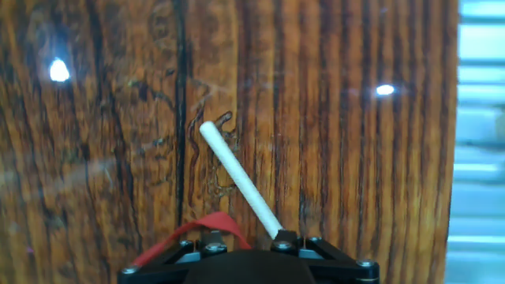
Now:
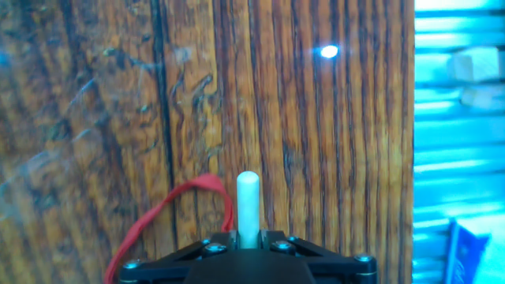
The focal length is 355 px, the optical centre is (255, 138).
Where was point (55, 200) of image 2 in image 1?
[64, 222]
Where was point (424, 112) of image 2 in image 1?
[465, 175]
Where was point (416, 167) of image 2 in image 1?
[451, 238]
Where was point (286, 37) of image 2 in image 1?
[312, 80]
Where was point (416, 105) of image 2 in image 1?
[456, 165]
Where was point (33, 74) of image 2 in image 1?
[61, 99]
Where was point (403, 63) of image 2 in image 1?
[443, 117]
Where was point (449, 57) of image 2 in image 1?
[498, 113]
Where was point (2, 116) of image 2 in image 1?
[28, 136]
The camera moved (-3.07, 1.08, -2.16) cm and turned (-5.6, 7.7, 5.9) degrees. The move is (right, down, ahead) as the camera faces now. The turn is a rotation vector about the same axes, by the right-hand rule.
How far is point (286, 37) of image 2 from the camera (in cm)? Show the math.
In image 1: (312, 80)
Lens distortion: small
Corrected for the turn = (312, 80) rotated by (5.6, -7.7, -5.9) degrees = (256, 41)
Parallax in x = 256 - 286 = -30 px
Pixels from centre = 256 - 255 = 1 px
Depth = (focal length × move right - pixels from centre × move ahead) / parallax = (355 × (-3.07) - 1 × (-2.16)) / (-30) = (-1089.85 - (-2.16)) / (-30) = -1087.69 / (-30) = 36.3 cm
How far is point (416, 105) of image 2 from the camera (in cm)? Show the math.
In image 1: (456, 165)
Lens distortion: small
Corrected for the turn = (456, 165) rotated by (5.6, -7.7, -5.9) degrees = (397, 113)
Parallax in x = 397 - 416 = -19 px
Pixels from centre = 397 - 255 = 142 px
Depth = (focal length × move right - pixels from centre × move ahead) / parallax = (355 × (-3.07) - 142 × (-2.16)) / (-19) = (-1089.85 - (-306.72)) / (-19) = -783.13 / (-19) = 41.2 cm
